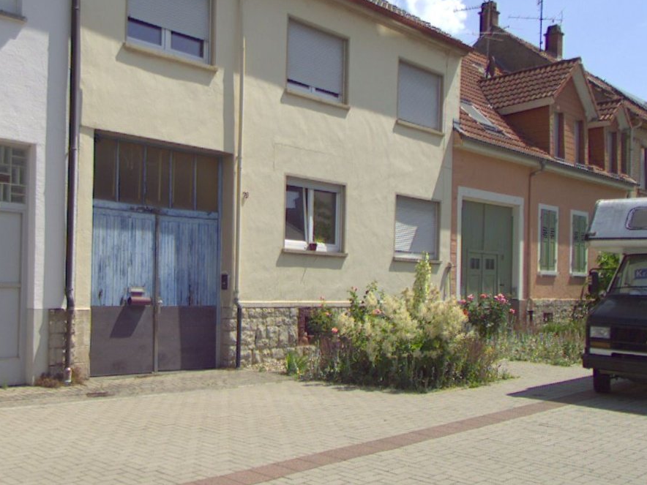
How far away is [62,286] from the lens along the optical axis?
9787 mm

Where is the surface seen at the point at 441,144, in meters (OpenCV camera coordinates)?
(2.58, -2.13, 17.72)

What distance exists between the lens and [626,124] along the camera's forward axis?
85.5ft

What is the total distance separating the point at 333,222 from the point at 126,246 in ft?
17.2

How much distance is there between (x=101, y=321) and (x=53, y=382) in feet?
4.48

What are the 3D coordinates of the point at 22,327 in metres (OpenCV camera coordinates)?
(-4.15, 1.12, 9.50)

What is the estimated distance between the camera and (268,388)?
391 inches

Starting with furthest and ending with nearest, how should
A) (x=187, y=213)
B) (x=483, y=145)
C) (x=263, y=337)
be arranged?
1. (x=483, y=145)
2. (x=263, y=337)
3. (x=187, y=213)

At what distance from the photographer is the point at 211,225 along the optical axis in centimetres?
1241

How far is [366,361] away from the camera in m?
11.4

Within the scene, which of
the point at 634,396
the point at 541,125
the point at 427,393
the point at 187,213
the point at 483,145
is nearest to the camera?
the point at 427,393

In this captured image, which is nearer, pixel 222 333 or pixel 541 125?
pixel 222 333

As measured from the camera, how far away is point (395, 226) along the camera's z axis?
16.2m

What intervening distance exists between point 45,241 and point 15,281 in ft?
2.27

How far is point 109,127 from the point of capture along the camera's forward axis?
10472 millimetres

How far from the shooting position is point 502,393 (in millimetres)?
10296

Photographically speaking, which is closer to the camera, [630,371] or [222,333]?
[630,371]

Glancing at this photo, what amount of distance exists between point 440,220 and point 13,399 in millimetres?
11654

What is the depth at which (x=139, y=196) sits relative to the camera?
11205 millimetres

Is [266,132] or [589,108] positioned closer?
[266,132]

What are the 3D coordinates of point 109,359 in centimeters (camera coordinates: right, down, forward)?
(-322, 171, 1062)

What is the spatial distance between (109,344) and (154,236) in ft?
6.07

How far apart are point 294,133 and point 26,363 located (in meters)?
6.56
